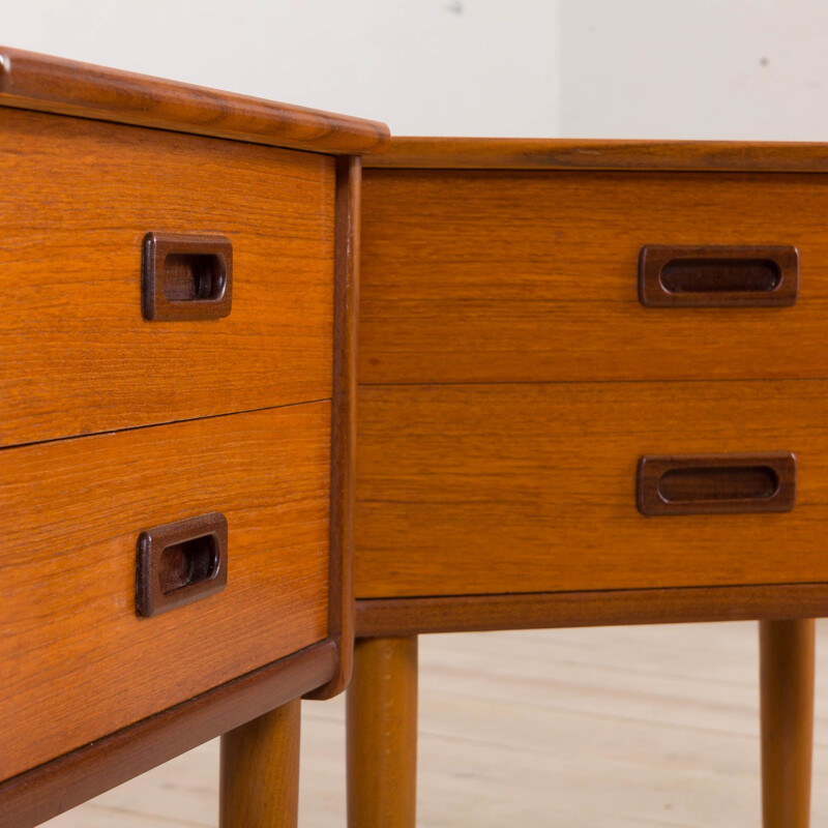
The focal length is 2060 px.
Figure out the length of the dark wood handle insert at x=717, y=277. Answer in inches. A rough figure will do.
4
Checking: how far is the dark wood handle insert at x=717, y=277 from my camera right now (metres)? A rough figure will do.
1.26
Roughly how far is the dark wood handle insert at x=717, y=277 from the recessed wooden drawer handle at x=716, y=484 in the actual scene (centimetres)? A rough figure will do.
13
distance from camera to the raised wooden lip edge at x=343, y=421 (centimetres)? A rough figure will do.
117
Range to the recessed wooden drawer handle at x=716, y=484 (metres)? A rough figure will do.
1.26
